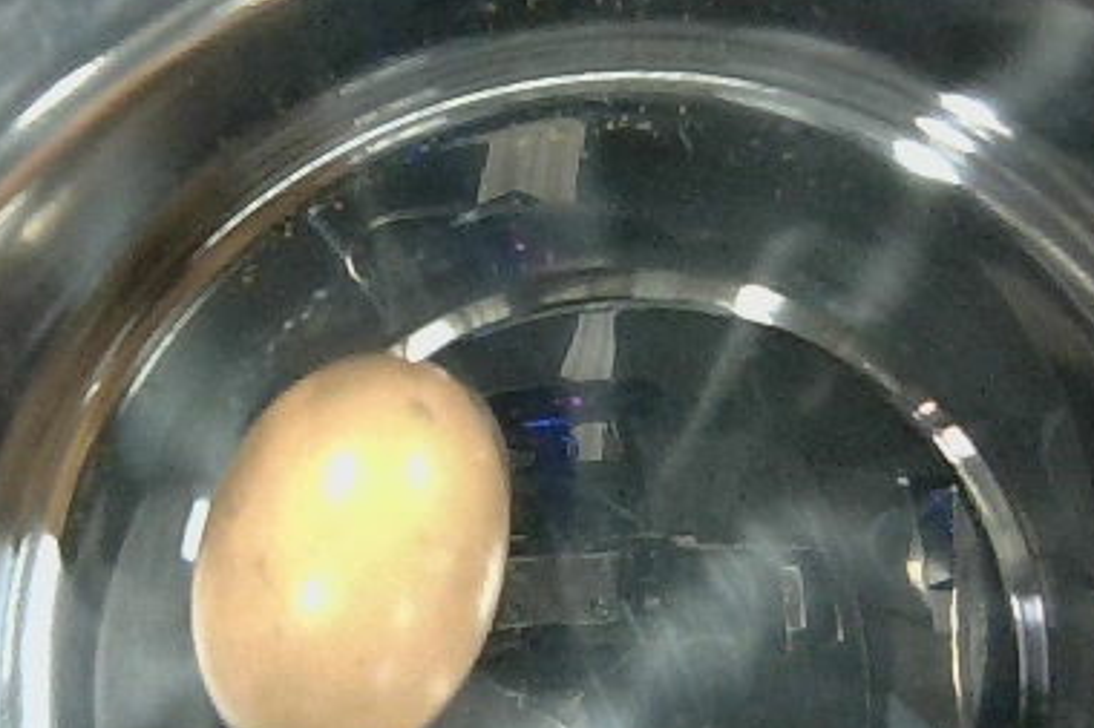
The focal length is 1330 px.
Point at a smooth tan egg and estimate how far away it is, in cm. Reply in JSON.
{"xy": [349, 574], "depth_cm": 17.6}
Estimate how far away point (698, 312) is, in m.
0.212
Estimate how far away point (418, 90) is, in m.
0.187
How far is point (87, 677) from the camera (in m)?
0.203
